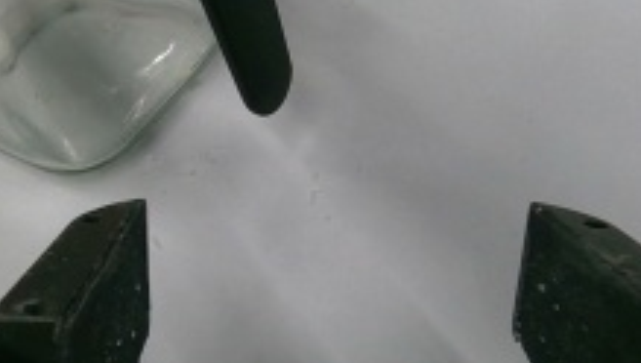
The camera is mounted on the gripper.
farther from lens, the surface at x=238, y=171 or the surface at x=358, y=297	the surface at x=238, y=171
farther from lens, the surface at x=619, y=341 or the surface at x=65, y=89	the surface at x=65, y=89
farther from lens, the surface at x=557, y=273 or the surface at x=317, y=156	the surface at x=317, y=156
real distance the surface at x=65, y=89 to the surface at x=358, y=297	101 mm
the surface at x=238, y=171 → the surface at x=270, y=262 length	26 mm
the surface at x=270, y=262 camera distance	138 mm
